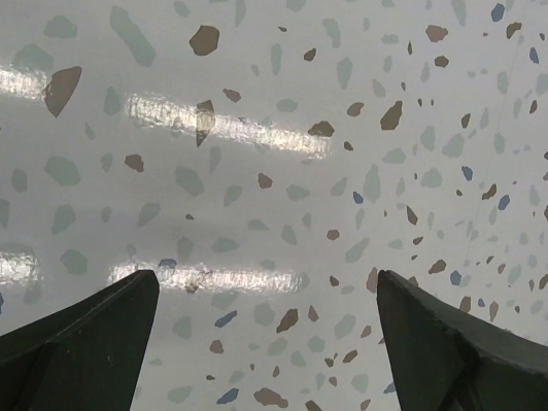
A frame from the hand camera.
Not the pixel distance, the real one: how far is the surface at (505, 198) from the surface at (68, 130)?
Roughly 0.343 meters

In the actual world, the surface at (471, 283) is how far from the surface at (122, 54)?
Roughly 0.326 meters

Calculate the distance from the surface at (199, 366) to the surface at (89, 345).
Roughly 0.179 meters

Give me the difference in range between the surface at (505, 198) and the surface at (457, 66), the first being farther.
Roughly 0.047 meters

